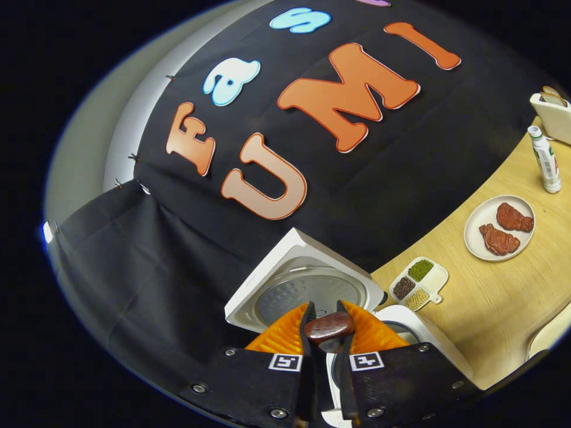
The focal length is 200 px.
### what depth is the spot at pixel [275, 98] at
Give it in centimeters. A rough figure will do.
It's about 54 centimetres away.

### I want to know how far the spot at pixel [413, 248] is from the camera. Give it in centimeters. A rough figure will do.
Its depth is about 55 centimetres.

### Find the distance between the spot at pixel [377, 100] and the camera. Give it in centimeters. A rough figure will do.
Roughly 44 centimetres from the viewpoint.

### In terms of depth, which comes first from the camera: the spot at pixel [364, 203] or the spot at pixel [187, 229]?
The spot at pixel [364, 203].

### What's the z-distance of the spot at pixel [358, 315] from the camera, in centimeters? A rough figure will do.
Roughly 11 centimetres from the viewpoint.

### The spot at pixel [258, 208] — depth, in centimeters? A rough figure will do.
I'd estimate 80 centimetres.

